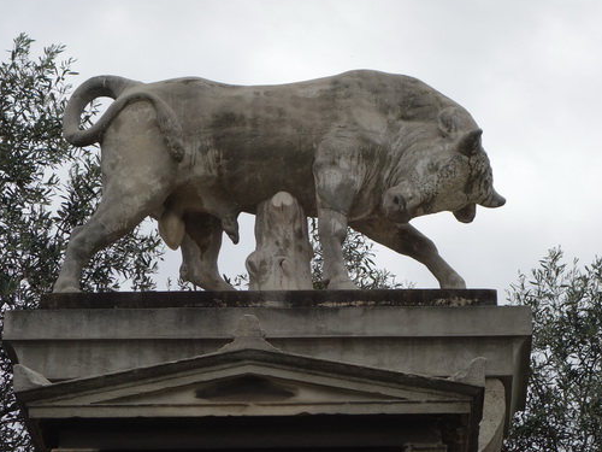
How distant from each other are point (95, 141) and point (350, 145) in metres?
2.28

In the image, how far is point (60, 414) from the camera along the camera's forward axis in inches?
482

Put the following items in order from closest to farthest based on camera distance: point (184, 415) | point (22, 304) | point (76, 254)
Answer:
1. point (184, 415)
2. point (76, 254)
3. point (22, 304)

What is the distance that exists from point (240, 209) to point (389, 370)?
343 cm

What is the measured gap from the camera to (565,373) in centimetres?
2280

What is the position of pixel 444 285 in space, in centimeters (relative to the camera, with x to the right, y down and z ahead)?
(125, 51, 1506)

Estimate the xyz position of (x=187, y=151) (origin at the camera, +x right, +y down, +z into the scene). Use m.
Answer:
(-0.98, -0.64, 14.96)

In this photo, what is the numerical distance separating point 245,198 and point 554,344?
877 cm

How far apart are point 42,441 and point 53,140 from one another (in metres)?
9.93

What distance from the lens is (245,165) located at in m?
15.0

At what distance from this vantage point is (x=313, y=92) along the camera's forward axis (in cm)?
1521

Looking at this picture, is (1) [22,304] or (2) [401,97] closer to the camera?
(2) [401,97]

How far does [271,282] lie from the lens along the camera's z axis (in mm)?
14684

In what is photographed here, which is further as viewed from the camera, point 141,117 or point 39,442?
point 141,117

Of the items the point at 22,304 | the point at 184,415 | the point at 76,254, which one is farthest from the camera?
the point at 22,304

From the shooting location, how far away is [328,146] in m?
14.9

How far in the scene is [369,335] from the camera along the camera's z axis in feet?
45.8

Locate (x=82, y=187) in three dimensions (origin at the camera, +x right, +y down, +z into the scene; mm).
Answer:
(-2777, -490, 21995)

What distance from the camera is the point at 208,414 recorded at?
12.3 metres

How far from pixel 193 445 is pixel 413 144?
3.85 m

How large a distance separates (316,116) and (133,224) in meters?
1.84

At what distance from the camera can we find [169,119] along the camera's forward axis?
1495cm

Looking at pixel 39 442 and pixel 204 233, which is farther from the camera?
pixel 204 233
